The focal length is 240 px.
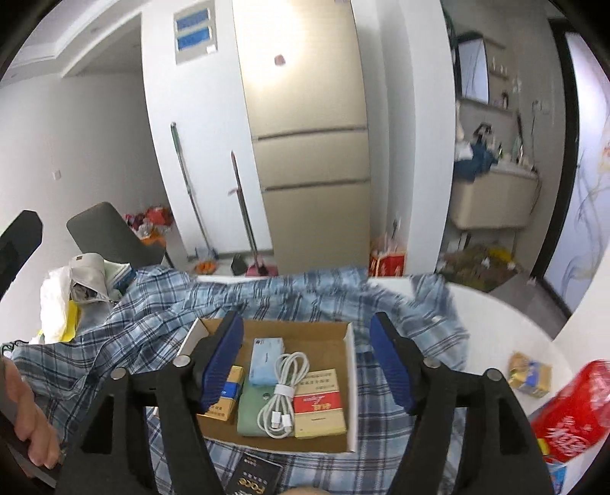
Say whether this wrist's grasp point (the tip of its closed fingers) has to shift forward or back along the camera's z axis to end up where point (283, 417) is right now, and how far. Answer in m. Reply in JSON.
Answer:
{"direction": "forward", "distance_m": 0.091}

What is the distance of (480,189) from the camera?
1026 mm

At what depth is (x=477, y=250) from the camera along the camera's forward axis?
1.65m

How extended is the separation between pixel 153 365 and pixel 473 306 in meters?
0.58

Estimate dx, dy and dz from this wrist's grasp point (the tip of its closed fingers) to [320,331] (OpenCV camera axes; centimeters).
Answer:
(2.3, 7.5, 20.0)

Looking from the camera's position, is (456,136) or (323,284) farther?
(456,136)

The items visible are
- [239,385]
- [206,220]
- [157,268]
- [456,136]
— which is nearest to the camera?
[239,385]

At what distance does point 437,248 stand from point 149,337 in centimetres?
149.2

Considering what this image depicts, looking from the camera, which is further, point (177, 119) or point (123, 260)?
point (177, 119)

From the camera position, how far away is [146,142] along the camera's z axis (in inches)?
99.19

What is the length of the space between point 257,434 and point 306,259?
1102 millimetres

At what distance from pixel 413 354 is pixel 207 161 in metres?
1.74

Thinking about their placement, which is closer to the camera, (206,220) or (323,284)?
(323,284)

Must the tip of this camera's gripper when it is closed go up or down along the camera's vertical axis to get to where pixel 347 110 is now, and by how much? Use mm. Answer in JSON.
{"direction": "up", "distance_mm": 654}

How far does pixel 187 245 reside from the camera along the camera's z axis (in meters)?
1.89

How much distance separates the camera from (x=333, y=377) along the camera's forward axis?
0.27 m

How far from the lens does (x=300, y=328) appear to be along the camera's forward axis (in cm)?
33.0

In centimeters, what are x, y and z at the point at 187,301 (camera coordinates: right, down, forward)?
(-24.0, 9.8, 43.4)

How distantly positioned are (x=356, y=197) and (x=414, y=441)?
111.0cm

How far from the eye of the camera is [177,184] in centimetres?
158.4

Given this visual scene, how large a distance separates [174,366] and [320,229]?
3.743ft

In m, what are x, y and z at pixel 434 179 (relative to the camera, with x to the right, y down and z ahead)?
(0.696, -0.398, 1.068)

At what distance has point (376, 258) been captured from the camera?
1.34 meters

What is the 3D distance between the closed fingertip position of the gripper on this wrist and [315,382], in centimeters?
18.1

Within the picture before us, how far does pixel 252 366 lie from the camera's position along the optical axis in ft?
0.93

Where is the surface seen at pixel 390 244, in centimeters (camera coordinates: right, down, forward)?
(56.2, -6.6, 145.9)

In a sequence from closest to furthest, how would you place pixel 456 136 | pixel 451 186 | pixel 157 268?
pixel 157 268
pixel 456 136
pixel 451 186
